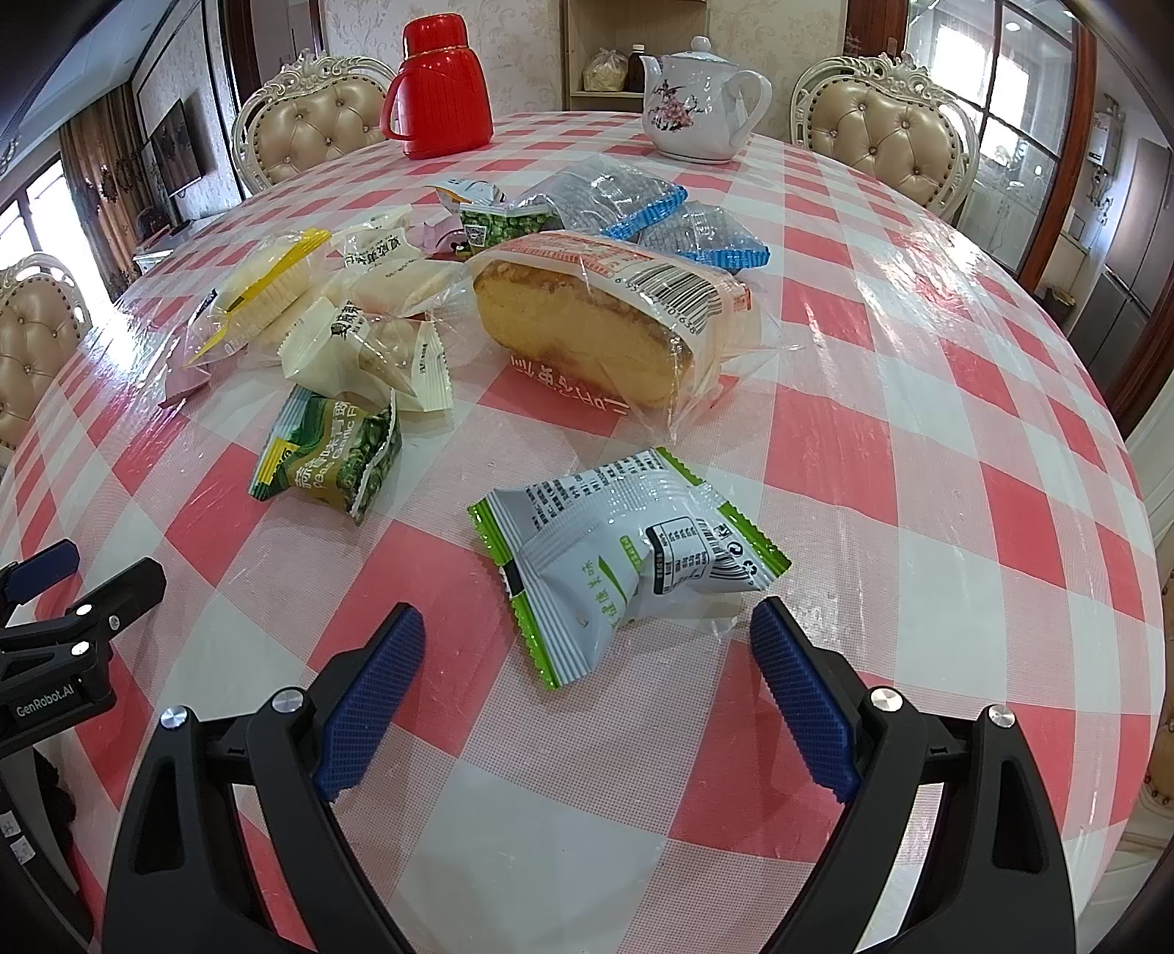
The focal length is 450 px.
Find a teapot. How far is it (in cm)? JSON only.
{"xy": [695, 117], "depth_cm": 36.0}
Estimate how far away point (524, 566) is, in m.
0.117
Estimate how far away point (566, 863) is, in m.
0.081
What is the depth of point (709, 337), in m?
0.131
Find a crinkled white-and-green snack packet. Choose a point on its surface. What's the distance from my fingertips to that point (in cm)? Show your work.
Where the fingertips would meet: pixel (591, 612), depth ~ 12.9 cm
Crinkled white-and-green snack packet: pixel (593, 551), depth ~ 10.5 cm
Forward = object depth - fingertip depth = 10.5 - 12.9 = -2.4 cm
Right of the fingertips ~ 0.0 cm
Down from the fingertips ~ -2.2 cm
Distance = sqrt(forward**2 + right**2 + down**2) = sqrt((-2.4)**2 + 0.0**2 + (-2.2)**2) = 3.3 cm
